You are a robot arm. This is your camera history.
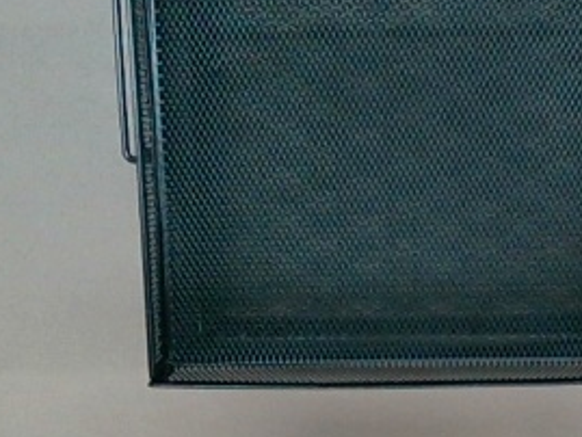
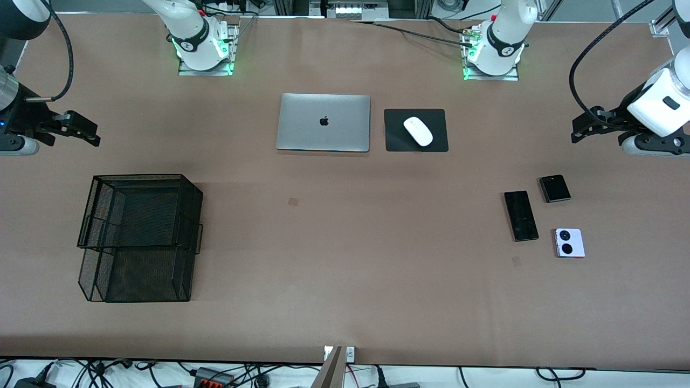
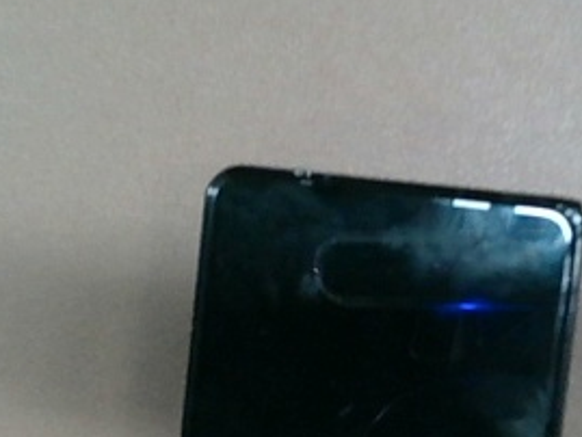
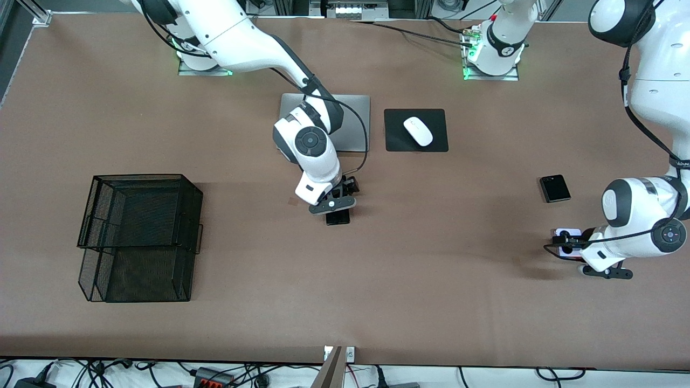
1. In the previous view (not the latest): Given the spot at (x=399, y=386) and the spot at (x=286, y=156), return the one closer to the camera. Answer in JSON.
{"result": "spot at (x=399, y=386)"}
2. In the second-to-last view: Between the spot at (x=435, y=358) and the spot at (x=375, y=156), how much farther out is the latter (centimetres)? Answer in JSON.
{"result_cm": 3.3}
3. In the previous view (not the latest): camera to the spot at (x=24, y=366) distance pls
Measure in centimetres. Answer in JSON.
{"result_cm": 18.2}
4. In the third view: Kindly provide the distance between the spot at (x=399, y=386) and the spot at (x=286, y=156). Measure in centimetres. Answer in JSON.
{"result_cm": 5.6}
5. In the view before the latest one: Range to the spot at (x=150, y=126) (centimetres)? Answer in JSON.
{"result_cm": 17.7}
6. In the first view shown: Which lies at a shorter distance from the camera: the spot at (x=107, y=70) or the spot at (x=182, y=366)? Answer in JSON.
{"result": "spot at (x=182, y=366)"}
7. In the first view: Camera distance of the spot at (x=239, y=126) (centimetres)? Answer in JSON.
{"result_cm": 46.6}
